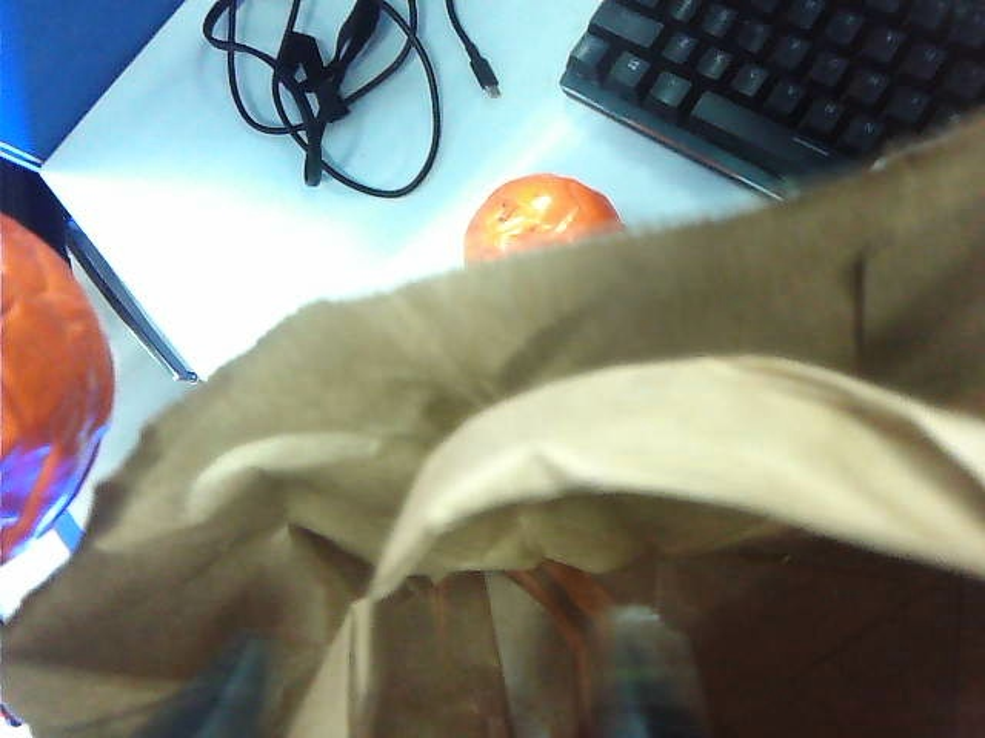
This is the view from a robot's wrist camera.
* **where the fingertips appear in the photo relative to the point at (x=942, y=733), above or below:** above
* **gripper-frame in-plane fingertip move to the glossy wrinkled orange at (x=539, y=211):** right 2.1 cm, down 2.4 cm
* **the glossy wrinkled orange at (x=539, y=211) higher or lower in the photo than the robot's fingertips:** higher
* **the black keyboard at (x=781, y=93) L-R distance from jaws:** right 13.5 cm
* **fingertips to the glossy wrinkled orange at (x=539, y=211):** 24.8 cm
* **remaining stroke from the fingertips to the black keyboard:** 29.1 cm
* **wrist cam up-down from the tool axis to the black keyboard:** up 1.9 cm
